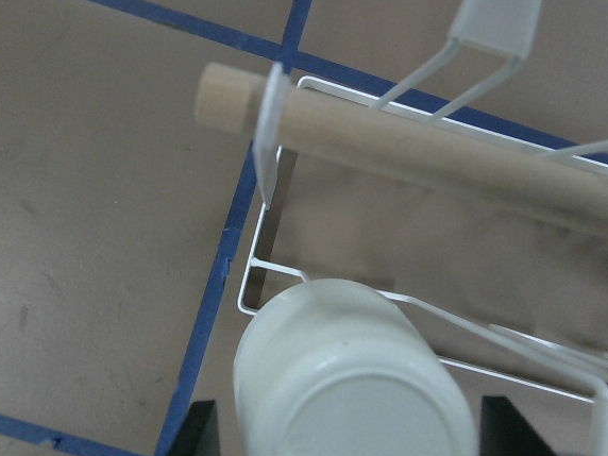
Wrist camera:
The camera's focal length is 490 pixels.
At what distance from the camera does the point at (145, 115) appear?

27.3 centimeters

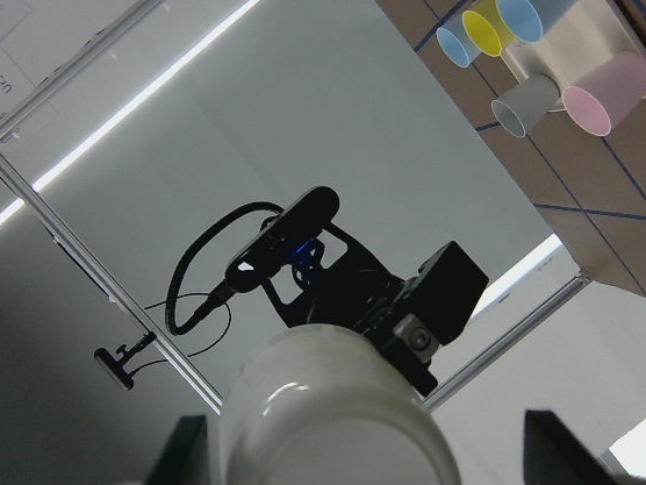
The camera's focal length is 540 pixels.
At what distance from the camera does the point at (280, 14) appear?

238.6 centimeters

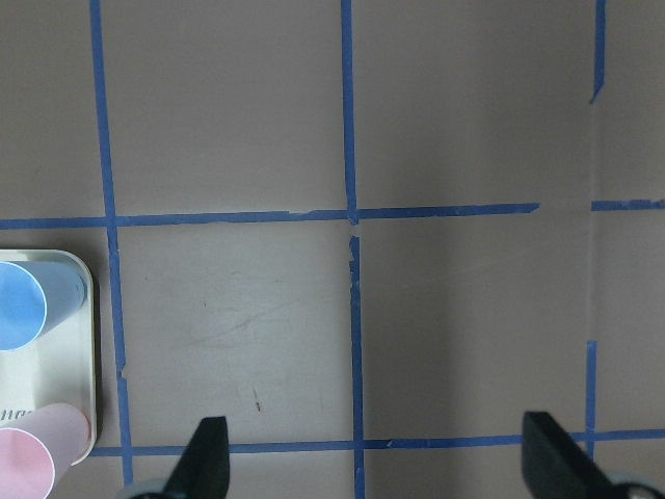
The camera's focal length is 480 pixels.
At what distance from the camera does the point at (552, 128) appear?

47.1 centimeters

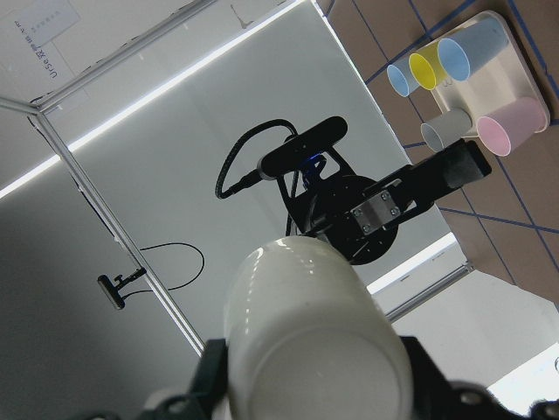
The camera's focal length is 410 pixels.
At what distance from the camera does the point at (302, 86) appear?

246.5 centimeters

